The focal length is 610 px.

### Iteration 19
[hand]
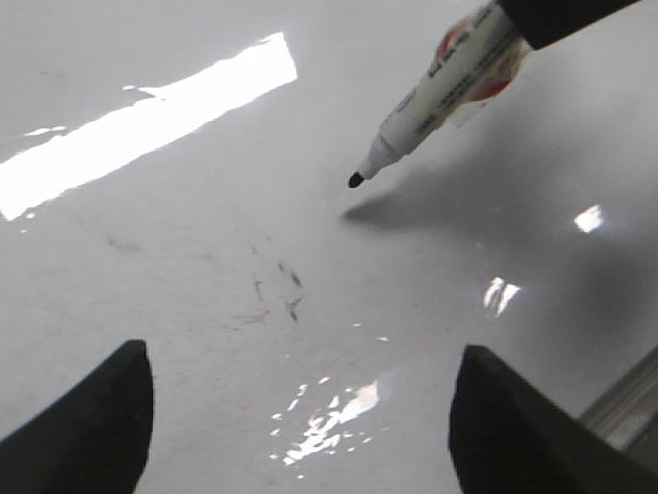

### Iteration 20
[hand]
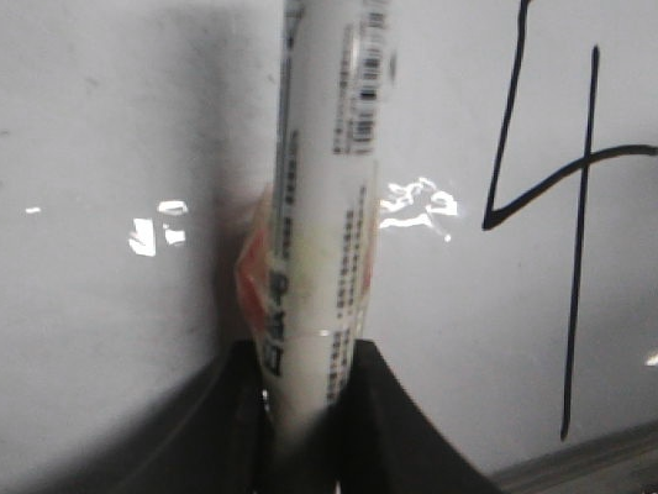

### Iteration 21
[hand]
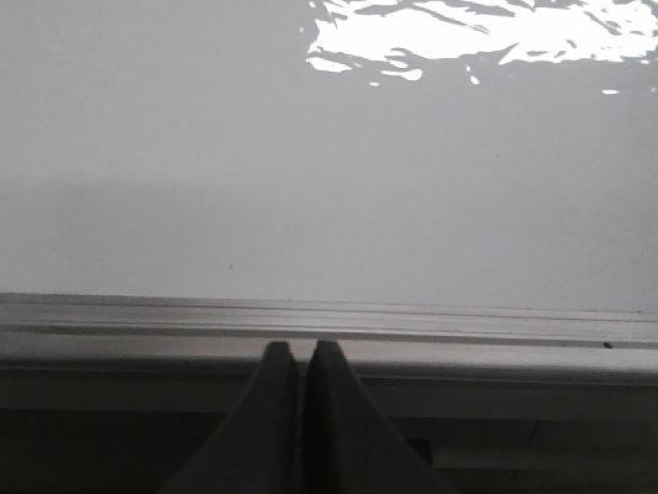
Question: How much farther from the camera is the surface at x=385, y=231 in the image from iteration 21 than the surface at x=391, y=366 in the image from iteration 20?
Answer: 4.2 centimeters

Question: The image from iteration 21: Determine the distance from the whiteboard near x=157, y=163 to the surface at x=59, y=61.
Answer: 4.6 centimeters

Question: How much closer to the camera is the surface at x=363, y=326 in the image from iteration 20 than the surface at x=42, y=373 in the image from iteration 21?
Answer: 2.5 centimeters

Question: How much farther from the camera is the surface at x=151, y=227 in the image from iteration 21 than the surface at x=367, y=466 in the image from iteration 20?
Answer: 10.3 centimeters

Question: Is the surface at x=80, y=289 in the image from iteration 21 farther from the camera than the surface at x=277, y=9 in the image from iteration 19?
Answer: No

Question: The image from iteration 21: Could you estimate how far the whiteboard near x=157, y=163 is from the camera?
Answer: 18.9 centimeters

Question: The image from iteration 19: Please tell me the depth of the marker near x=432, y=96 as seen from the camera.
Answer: 20.3 centimeters

